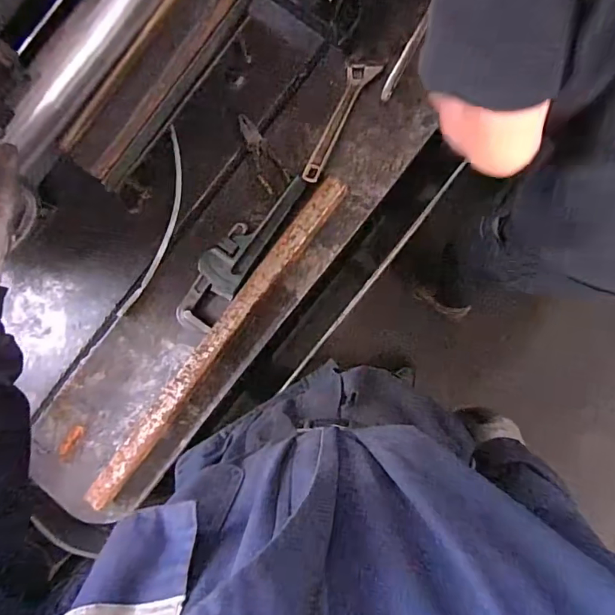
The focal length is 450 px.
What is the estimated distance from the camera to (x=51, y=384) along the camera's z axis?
97.3cm

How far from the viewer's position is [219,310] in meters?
0.913

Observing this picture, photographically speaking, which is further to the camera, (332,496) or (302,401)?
(302,401)

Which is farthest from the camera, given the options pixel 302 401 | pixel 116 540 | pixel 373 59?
pixel 373 59

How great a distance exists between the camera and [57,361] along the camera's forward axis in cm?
98.1

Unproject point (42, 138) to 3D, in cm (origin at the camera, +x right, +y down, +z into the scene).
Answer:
(-38.2, -24.4, 64.6)

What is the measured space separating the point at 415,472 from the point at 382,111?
76.1 cm

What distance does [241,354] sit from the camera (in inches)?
36.28

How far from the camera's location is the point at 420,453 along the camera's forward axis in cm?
37.2

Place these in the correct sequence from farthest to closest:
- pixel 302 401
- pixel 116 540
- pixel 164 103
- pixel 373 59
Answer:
pixel 373 59
pixel 164 103
pixel 302 401
pixel 116 540

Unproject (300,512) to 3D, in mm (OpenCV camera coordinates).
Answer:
(-4, 107, 233)

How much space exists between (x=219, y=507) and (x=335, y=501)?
0.334ft

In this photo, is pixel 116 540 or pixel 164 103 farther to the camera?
pixel 164 103

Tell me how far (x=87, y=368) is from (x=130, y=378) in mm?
109

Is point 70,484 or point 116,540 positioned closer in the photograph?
point 116,540

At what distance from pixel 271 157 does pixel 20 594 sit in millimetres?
787

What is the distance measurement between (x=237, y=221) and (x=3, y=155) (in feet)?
1.747

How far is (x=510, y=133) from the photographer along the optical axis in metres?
0.501

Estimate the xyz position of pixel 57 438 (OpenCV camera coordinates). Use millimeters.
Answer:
(-538, 281, 964)

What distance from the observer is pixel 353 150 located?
90.9cm

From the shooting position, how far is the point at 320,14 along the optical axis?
861 millimetres

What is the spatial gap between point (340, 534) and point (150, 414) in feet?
2.300

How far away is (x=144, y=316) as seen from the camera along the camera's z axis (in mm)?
944
